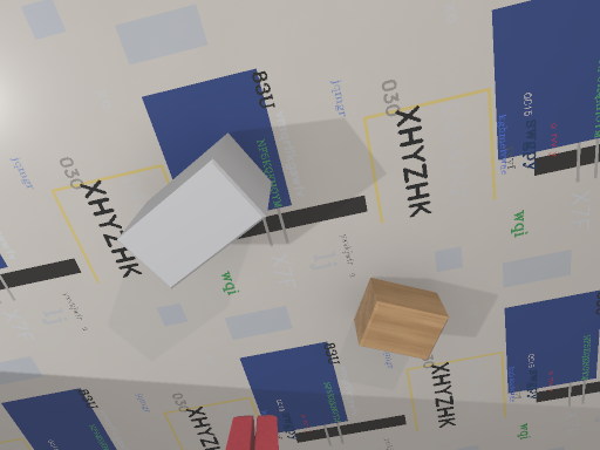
**Question:** What's the distance to the block at x=199, y=212 from the camera position?
A. 10.5 cm B. 18.9 cm C. 61.1 cm D. 34.0 cm
**Answer:** B. 18.9 cm

**Question:** Please report the distance between the lens and pixel x=181, y=205.
A. 33.6 cm B. 18.8 cm
**Answer:** B. 18.8 cm

**Question:** Verify: pixel x=65, y=295 has smaller depth from the camera than pixel x=304, y=440.
A. Yes B. No
**Answer:** A. Yes

